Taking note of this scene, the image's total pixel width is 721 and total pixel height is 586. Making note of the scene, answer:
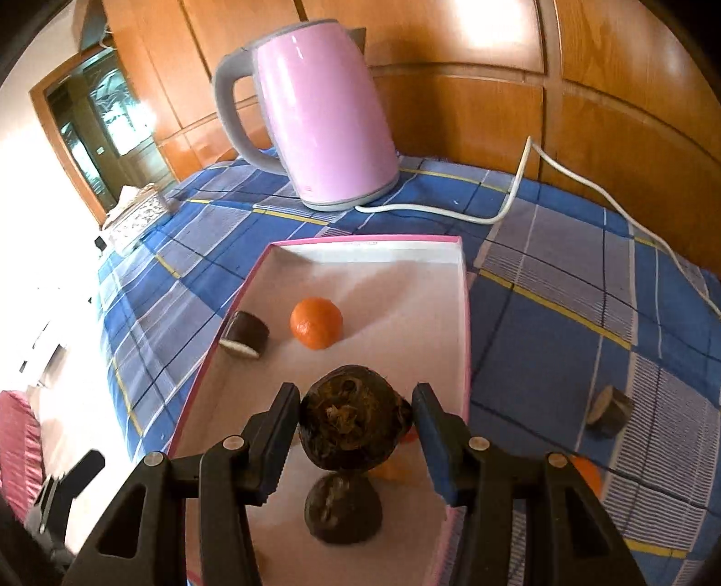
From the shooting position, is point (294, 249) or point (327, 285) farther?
point (294, 249)

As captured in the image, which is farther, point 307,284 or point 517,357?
point 307,284

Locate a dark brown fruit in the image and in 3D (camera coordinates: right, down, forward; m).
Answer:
[354,420], at (-0.002, 0.048, 0.098)

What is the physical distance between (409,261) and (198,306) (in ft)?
0.772

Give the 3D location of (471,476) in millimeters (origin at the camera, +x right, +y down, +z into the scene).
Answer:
(31, 50, 61)

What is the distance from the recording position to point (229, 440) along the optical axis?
7.0cm

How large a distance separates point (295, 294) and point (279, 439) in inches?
7.13

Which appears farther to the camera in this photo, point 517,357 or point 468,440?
point 517,357

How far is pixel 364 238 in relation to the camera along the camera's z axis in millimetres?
245

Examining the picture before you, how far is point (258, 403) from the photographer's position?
186mm

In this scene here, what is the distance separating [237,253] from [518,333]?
32.3cm

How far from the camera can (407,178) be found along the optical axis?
1.161ft

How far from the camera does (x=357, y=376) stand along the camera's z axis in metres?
0.110

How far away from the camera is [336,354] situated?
0.202 m

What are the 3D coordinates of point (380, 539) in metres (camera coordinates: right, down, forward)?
(0.012, 0.137, 0.112)

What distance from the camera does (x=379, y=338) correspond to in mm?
203

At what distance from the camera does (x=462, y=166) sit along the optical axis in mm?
353

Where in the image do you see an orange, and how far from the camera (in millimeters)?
(316, 323), 186 millimeters

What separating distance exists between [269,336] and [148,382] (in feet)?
0.511
